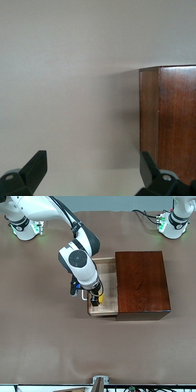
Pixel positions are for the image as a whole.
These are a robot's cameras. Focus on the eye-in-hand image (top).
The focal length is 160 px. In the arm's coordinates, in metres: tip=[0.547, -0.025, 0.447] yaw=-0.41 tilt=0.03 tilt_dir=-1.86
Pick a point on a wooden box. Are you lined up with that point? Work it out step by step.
Wooden box: at (192, 122)
Going straight down, the gripper lands at: (100, 101)
Error right in the picture ≈ 0.240 m
Error up in the picture ≈ -0.031 m
Picture right, in the arm's axes = (cos(yaw), sin(yaw)) = (cos(-0.41), sin(-0.41)) = (0.917, -0.399)
Picture up, in the arm's axes = (-sin(yaw), cos(yaw)) = (0.399, 0.917)
Move = error right × picture right + error up × picture up = 0.240 × (0.917, -0.399) + (-0.031) × (0.399, 0.917) = (0.208, -0.124) m
Target = tip + move = (0.547, -0.025) + (0.208, -0.124) = (0.755, -0.149) m
Distance to move = √(0.208² + (-0.124)²) = 0.242 m
Lined up (within 0.02 m)? 0.242 ≥ 0.02, so no
